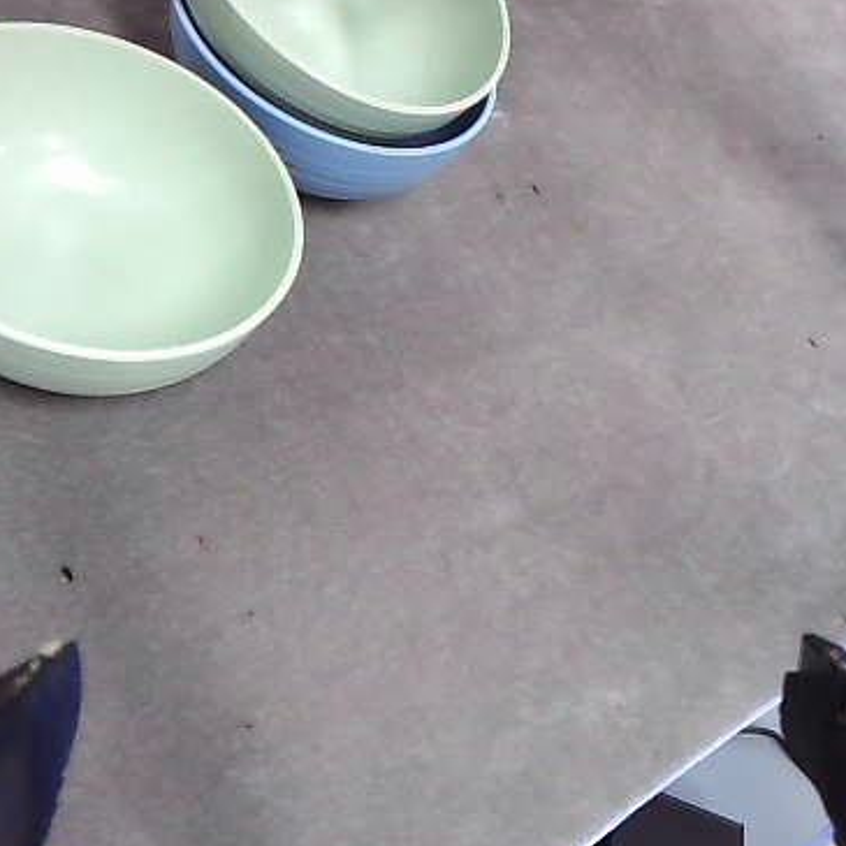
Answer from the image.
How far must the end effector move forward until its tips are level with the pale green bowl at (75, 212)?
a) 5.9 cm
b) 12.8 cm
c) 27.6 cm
c)
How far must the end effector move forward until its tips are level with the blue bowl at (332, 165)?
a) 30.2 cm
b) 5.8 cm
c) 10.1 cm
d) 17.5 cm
a)
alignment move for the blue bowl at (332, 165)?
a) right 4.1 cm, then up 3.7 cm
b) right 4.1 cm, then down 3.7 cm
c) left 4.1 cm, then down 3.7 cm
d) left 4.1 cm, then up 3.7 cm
d)
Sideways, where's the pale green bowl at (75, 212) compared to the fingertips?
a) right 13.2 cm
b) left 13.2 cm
b)
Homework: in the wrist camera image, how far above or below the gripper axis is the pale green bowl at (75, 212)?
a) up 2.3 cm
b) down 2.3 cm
a)
